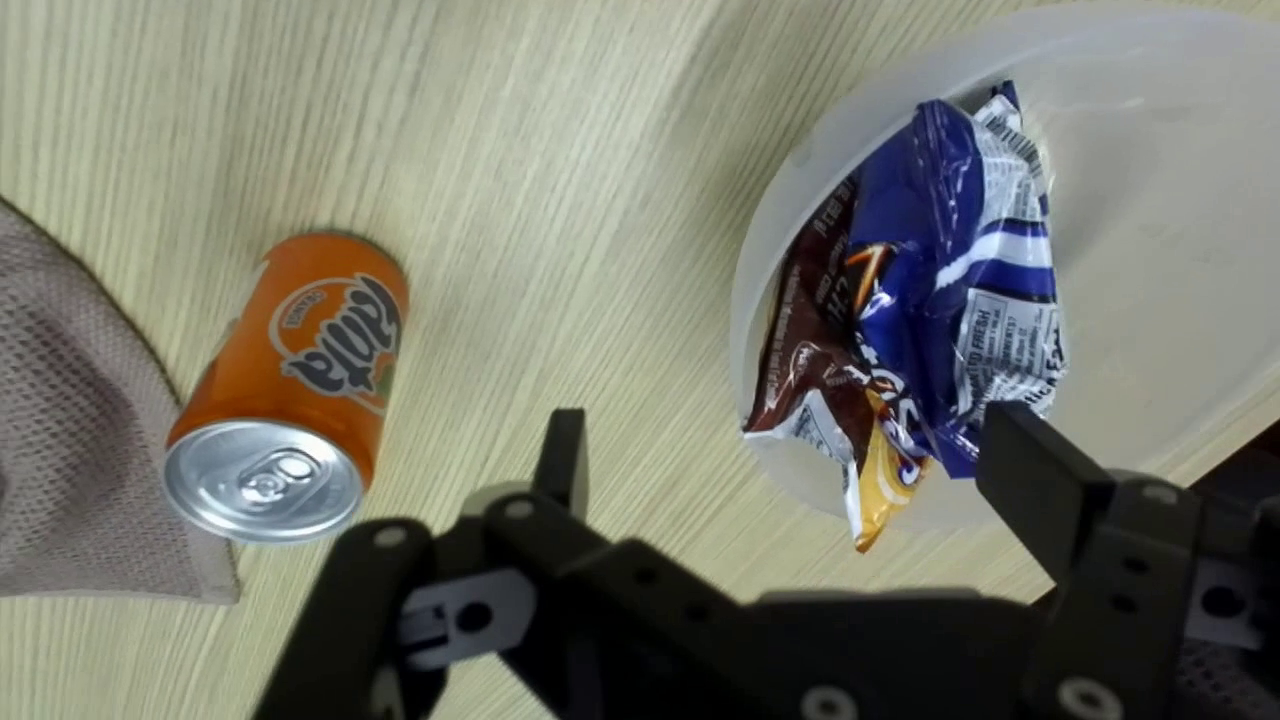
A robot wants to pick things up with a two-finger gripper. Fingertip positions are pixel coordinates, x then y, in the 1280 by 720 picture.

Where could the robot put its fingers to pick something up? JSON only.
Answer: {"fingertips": [[155, 381], [411, 447]]}

